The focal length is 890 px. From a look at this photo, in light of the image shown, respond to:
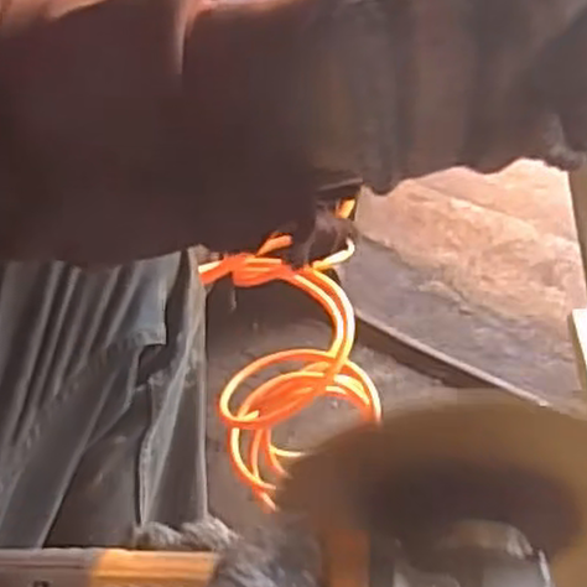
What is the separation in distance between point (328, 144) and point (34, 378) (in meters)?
0.265

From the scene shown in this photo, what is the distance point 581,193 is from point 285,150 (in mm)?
107

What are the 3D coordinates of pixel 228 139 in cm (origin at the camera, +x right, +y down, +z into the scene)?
(-2.3, -5.3, 31.0)

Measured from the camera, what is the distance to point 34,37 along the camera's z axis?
0.307m

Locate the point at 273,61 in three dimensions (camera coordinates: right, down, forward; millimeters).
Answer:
(-7, -75, 291)

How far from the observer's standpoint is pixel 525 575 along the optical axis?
315mm

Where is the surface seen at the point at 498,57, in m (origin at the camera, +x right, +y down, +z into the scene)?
(0.061, -0.071, 0.276)

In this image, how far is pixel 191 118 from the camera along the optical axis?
0.311 metres

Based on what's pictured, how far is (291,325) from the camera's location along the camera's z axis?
104.7cm

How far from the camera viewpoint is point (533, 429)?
12.01 inches

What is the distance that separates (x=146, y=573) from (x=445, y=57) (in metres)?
0.206

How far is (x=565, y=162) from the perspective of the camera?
0.293 m

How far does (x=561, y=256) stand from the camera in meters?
1.192

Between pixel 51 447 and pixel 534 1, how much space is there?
0.343 metres

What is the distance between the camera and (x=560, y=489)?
0.336 metres

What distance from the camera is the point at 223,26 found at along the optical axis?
29.7 cm
